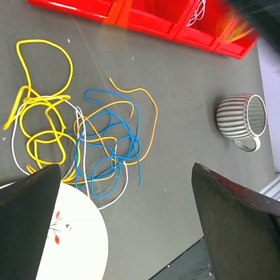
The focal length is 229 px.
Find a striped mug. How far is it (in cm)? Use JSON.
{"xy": [241, 119], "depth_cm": 45.5}
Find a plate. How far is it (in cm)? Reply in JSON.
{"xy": [73, 239], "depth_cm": 30.4}
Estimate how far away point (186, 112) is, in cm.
46.0
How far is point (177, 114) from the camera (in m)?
0.444
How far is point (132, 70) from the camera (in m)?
0.383
